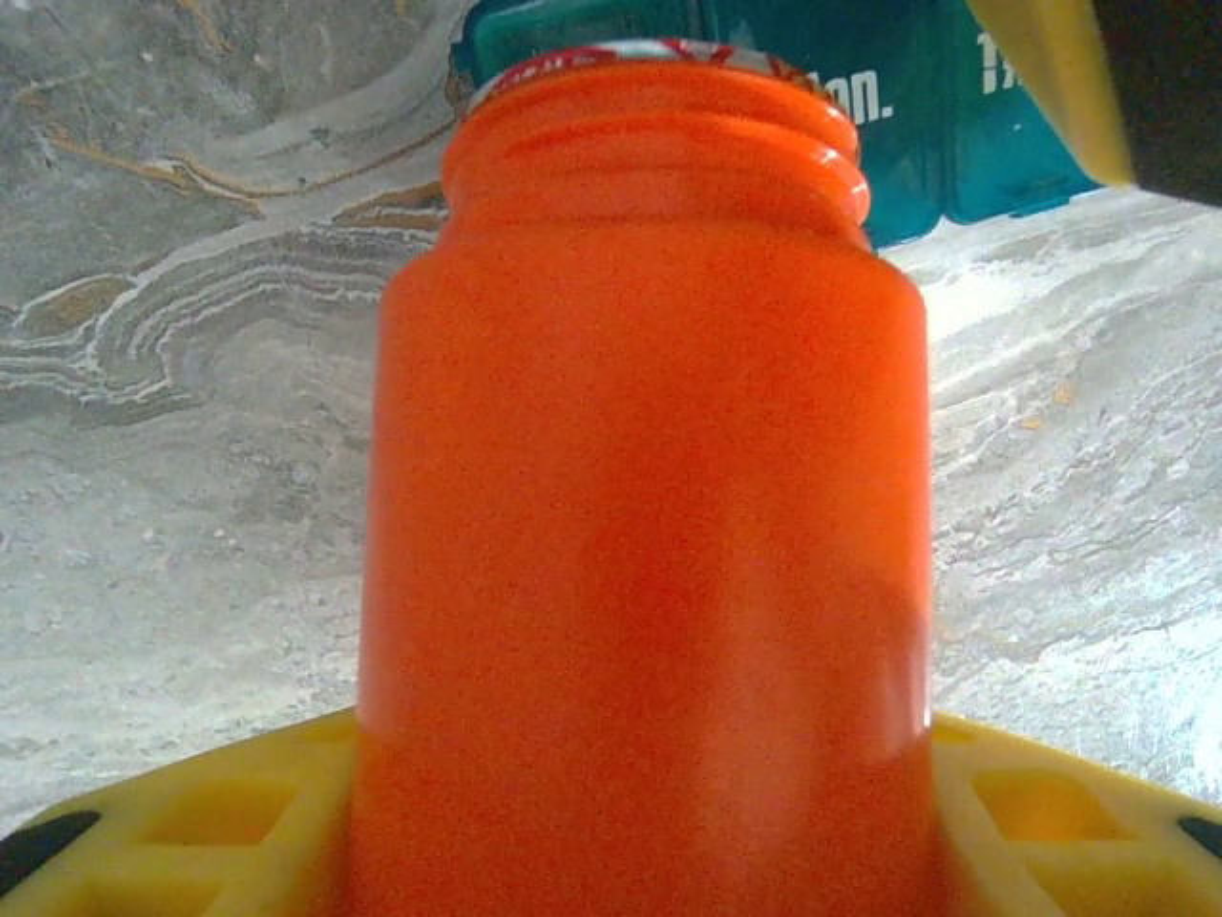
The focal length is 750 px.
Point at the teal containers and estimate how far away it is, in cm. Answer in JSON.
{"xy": [965, 115], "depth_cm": 9.3}
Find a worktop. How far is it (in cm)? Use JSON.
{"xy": [170, 478], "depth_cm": 11.9}
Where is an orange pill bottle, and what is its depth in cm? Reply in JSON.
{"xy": [650, 535], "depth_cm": 5.5}
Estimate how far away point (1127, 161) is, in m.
0.069
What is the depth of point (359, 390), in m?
0.119
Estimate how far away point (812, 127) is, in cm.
6.5
